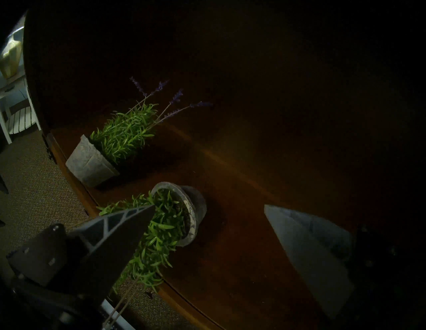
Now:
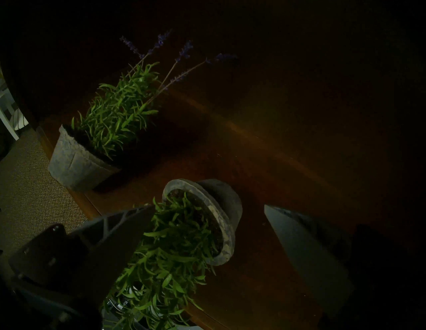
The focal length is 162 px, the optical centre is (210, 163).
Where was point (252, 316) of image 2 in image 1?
[209, 293]
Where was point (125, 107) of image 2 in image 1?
[132, 130]
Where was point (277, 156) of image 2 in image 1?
[240, 177]
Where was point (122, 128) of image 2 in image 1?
[128, 143]
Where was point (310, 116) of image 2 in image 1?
[260, 148]
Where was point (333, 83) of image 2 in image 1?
[273, 125]
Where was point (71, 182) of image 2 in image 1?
[83, 176]
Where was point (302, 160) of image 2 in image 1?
[258, 181]
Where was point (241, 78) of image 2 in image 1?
[214, 118]
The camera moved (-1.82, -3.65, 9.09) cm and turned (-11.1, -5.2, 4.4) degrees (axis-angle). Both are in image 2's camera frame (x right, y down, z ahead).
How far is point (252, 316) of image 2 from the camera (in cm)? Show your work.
In image 1: (209, 293)
Lens distortion: too large to triangulate
Depth ~ 16.4 cm
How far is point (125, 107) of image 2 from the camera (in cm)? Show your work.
In image 1: (132, 130)
Lens distortion: small
With the camera's turn undone = (132, 130) rotated by (11.1, 5.2, -4.4) degrees = (142, 103)
Parallax in x = 142 - 125 = 17 px
Pixels from centre = 142 - 210 = -68 px
Depth = (focal length * move right - pixels from centre * move ahead) / parallax = (162 * (-1.82) - (-68) * 9.09) / 17 = (-294.84 - (-618.12)) / 17 = 323.28 / 17 = 19.0 cm
